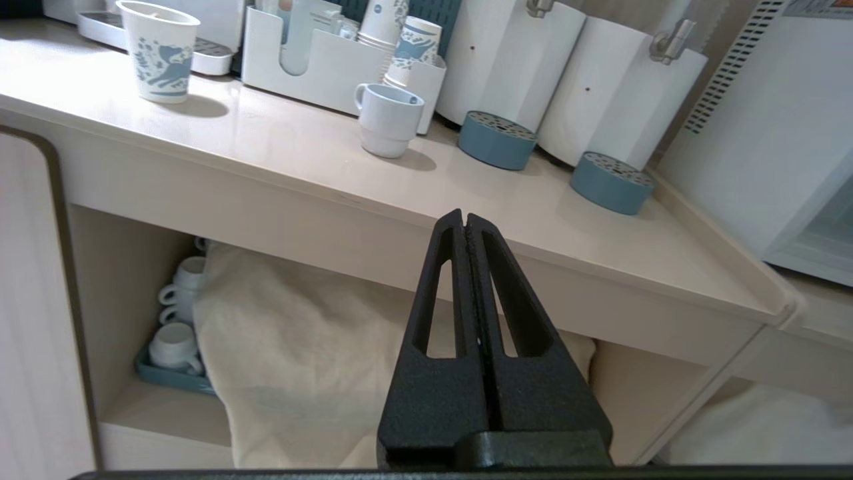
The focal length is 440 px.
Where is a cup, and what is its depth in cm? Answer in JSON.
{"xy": [389, 105], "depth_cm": 51.3}
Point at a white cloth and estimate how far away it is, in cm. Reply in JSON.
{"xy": [300, 325], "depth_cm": 71.5}
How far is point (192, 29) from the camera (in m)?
0.47
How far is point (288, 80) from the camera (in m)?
0.62
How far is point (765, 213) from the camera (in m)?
0.63
